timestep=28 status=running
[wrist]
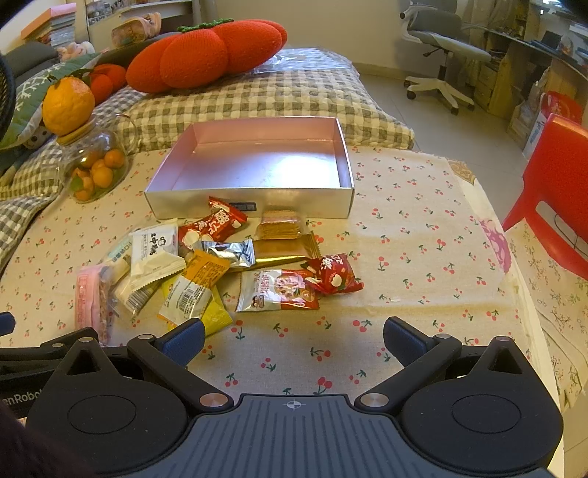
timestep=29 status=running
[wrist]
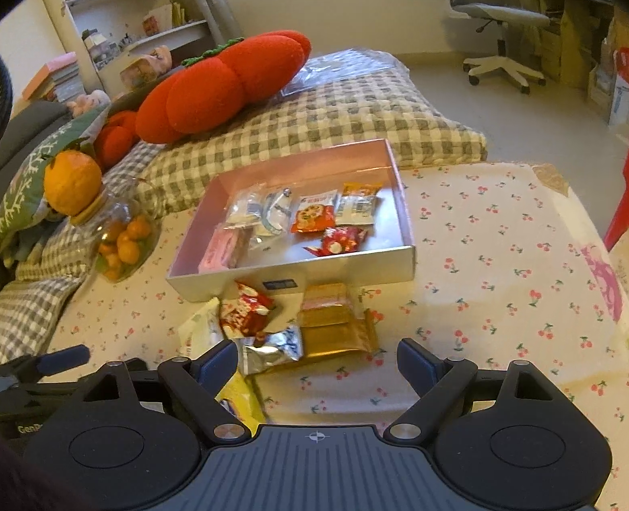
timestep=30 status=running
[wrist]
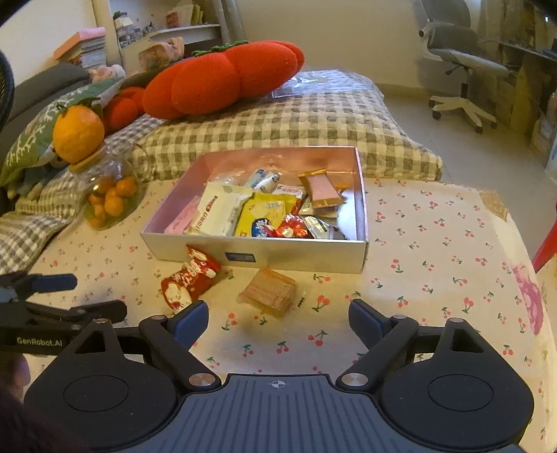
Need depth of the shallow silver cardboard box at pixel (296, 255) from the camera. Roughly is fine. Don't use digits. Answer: twenty-five centimetres
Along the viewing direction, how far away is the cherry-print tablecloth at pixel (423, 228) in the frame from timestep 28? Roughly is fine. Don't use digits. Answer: thirty-two centimetres
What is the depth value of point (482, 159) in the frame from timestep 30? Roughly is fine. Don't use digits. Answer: one hundred four centimetres
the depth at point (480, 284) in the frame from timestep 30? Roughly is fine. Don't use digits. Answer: twenty-one centimetres
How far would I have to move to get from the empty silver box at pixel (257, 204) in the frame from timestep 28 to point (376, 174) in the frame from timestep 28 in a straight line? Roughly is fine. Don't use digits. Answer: nineteen centimetres
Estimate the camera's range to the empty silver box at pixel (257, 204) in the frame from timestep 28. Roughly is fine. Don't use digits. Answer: thirty-one centimetres
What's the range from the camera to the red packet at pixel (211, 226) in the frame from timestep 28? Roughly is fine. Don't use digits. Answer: twenty-eight centimetres
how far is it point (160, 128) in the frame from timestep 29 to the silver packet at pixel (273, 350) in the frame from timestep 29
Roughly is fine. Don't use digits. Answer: forty-two centimetres
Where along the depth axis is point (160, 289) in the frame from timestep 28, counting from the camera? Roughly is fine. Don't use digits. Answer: twenty-seven centimetres
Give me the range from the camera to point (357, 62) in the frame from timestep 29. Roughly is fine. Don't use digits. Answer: fifty-eight centimetres
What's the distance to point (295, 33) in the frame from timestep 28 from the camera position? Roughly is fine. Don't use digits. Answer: one hundred sixty-four centimetres
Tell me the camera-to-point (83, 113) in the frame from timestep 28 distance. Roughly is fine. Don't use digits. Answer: twenty-nine centimetres
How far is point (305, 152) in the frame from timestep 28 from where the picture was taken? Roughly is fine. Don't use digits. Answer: forty-two centimetres
